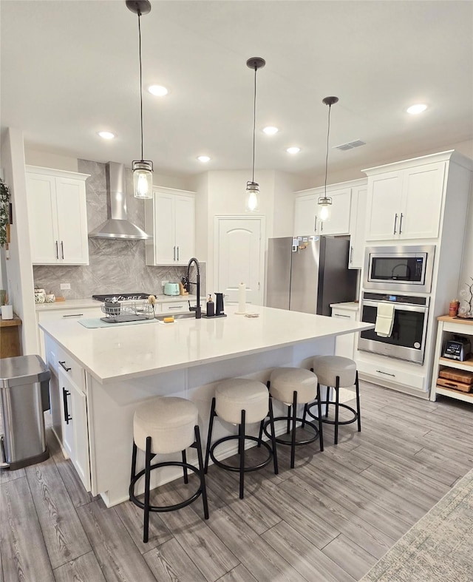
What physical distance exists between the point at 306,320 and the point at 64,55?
2.55m

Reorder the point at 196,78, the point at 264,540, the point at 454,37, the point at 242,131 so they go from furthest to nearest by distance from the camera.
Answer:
the point at 242,131 > the point at 196,78 > the point at 454,37 > the point at 264,540

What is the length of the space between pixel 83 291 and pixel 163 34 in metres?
3.41

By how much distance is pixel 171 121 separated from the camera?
10.1 ft

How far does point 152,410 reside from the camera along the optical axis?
5.58 feet

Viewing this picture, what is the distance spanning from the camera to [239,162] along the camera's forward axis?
14.3 ft

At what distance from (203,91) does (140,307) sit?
6.13ft

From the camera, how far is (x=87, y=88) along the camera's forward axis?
98.8 inches

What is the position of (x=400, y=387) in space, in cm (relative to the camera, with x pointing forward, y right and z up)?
(358, 183, -108)

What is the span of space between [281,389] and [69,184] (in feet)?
11.6

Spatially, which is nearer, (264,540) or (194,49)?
(264,540)

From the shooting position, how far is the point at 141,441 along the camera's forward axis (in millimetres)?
1642

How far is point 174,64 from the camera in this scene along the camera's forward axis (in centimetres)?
220

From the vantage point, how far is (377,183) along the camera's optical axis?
3639 mm

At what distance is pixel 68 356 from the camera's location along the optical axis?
2.00 metres

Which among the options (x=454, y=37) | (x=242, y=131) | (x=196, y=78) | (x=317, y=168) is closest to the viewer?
(x=454, y=37)

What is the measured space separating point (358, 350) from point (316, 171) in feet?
8.73

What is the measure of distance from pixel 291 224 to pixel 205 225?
4.40 ft

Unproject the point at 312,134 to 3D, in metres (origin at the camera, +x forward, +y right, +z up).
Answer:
(3.39, 0.81, 1.65)

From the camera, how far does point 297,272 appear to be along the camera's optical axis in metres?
4.33

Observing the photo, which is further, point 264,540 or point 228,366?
point 228,366

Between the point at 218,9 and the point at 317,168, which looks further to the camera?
the point at 317,168

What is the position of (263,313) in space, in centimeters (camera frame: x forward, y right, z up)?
(303, 26, -21)
